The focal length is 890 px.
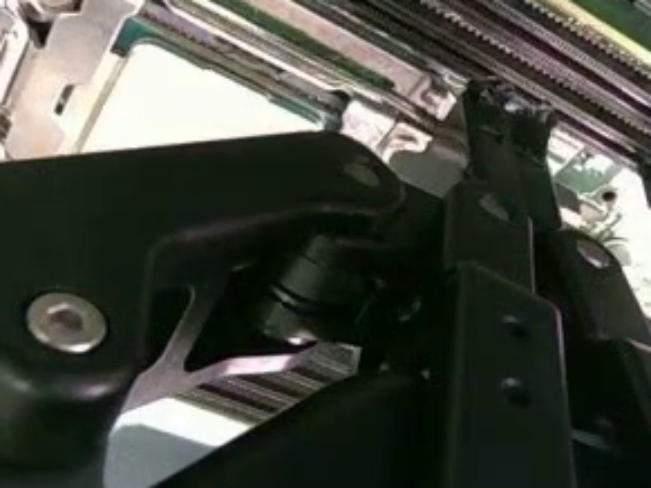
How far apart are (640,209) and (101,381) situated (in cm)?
14.0

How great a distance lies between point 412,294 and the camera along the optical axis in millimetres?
111

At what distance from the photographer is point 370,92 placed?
163 mm

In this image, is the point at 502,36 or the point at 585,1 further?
the point at 502,36

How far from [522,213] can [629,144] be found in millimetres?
52

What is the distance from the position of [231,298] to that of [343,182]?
0.020 meters

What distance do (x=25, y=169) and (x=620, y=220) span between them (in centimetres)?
13.3

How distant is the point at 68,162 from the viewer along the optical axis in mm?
93

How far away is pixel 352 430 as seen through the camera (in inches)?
3.24

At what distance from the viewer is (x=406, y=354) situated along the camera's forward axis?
0.103 meters

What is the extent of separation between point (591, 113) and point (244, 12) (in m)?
0.066

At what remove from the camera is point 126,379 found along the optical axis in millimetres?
75

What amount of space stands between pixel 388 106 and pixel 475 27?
0.022 metres

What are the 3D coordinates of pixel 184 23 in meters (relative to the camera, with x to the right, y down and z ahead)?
(-0.024, -0.039, 0.156)

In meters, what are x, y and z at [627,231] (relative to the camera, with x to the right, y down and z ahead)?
(0.066, -0.003, 0.187)

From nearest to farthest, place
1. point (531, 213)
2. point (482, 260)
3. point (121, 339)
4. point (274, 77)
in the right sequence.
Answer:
1. point (121, 339)
2. point (482, 260)
3. point (531, 213)
4. point (274, 77)

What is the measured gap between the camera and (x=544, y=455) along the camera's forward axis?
0.077m

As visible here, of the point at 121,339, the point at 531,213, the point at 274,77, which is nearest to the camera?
the point at 121,339

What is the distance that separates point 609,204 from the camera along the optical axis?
0.599 feet

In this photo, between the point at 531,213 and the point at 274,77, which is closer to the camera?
the point at 531,213

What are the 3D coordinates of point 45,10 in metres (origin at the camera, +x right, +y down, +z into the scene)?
(-0.048, -0.040, 0.156)

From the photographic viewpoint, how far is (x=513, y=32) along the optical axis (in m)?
0.149
